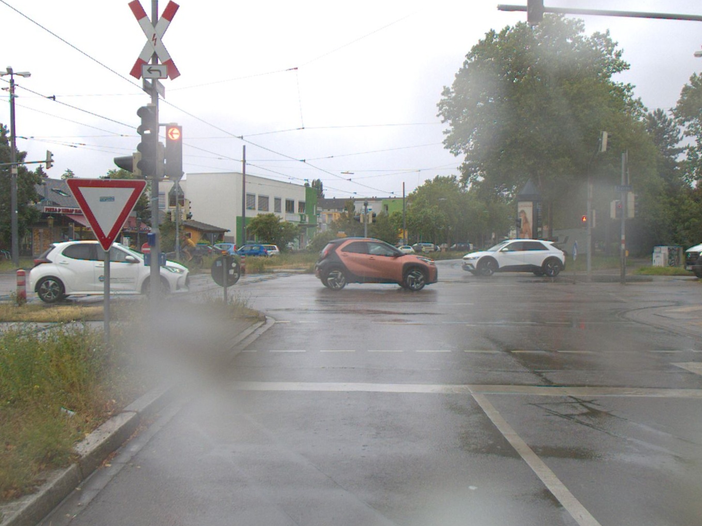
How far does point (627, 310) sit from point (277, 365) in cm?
1177

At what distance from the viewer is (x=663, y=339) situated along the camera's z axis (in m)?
13.7

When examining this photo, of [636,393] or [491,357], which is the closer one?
[636,393]

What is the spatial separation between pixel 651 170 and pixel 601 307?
125ft

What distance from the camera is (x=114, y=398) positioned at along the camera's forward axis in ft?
24.2

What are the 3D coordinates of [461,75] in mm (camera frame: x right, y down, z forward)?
(7505, -12133, 56571)

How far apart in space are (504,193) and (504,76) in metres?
10.7

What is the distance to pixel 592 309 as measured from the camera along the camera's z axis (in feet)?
64.1

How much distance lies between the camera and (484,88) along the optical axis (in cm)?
5461

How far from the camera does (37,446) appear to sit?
5.14 m

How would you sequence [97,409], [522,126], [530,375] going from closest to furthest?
[97,409]
[530,375]
[522,126]

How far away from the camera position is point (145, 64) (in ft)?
44.3

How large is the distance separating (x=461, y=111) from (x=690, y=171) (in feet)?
149

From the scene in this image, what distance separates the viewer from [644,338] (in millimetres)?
13921

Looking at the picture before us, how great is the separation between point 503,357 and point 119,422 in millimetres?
6062

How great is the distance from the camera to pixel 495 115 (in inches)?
2158

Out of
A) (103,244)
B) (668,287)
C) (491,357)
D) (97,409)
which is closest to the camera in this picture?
(97,409)

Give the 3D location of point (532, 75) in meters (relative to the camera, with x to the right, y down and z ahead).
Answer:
(11.88, -11.72, 54.74)

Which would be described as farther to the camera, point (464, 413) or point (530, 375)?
point (530, 375)

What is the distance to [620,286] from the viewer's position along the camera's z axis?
27253 millimetres

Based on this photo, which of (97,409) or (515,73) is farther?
(515,73)

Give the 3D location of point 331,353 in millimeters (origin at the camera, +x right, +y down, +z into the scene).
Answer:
(-266, 1168, 11334)

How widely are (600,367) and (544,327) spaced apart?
16.2ft
